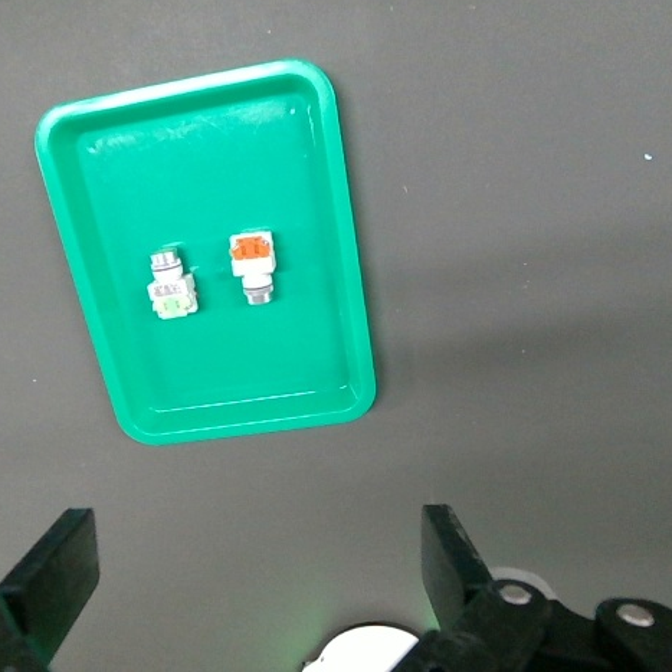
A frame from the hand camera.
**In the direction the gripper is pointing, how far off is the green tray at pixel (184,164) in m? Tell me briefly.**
The green tray: 0.358 m.

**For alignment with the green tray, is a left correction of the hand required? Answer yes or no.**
Yes

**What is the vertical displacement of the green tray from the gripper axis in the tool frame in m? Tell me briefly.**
0.184 m up in the tool frame.

